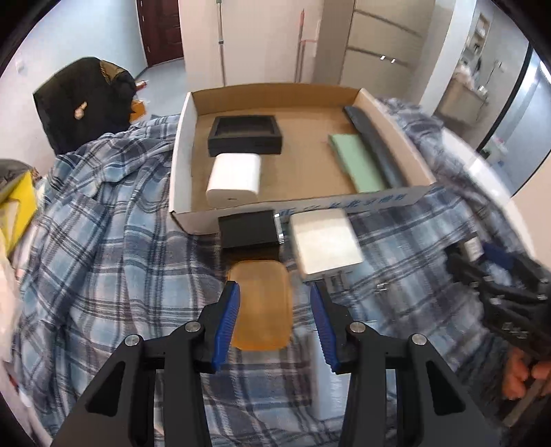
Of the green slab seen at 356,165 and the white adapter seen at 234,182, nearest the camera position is the white adapter.
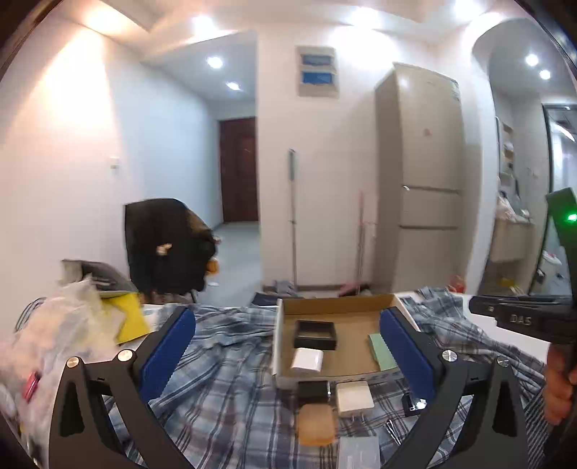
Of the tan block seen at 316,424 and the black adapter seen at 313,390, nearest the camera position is the tan block.
